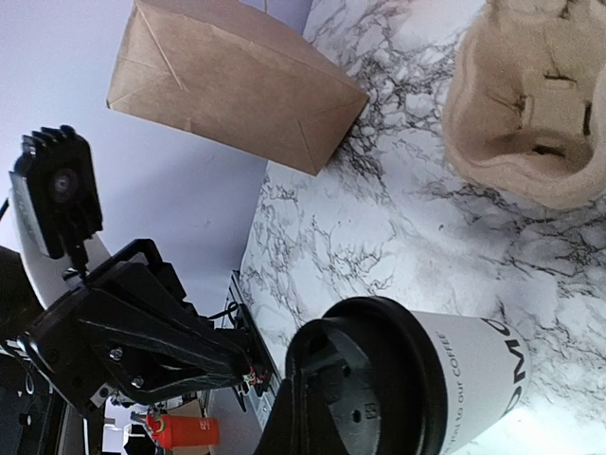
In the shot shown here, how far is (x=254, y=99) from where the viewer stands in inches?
12.45

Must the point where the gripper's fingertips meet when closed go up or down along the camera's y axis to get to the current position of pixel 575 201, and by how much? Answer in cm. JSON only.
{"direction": "up", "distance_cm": 6.1}

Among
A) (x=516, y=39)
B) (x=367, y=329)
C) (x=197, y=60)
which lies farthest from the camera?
(x=197, y=60)

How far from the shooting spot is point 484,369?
0.354 feet

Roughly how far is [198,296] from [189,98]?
0.524 meters

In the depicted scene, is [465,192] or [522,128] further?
[465,192]

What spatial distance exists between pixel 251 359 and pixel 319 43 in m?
0.539

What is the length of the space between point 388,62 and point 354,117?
0.073 metres

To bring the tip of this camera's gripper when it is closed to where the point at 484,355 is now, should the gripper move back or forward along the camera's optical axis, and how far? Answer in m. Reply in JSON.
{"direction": "forward", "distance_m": 0.019}

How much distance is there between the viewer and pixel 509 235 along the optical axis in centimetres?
17.2

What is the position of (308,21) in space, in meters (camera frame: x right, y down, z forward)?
(0.025, -0.397, 0.556)

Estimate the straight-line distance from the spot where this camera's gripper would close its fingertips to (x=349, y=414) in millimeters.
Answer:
25

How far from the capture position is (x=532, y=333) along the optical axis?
0.477 ft

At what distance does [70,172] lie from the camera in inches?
4.48

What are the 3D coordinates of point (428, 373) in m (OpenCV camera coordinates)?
(0.043, 0.047, 0.091)

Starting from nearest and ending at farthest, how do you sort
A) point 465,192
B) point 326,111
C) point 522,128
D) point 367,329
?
point 367,329 < point 522,128 < point 465,192 < point 326,111

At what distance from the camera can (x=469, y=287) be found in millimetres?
194

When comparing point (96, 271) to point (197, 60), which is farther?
point (197, 60)

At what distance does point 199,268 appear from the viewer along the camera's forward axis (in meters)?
0.701

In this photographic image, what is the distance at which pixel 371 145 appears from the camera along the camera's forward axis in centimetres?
32.2

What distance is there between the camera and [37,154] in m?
0.095

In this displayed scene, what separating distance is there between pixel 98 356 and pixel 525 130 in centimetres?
26.2

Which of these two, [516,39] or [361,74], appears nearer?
[516,39]

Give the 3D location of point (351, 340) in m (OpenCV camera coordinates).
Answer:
(0.019, 0.040, 0.106)

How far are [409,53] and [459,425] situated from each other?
311 millimetres

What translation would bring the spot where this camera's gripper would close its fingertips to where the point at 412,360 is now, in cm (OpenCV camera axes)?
(3.7, -0.7, 0.3)
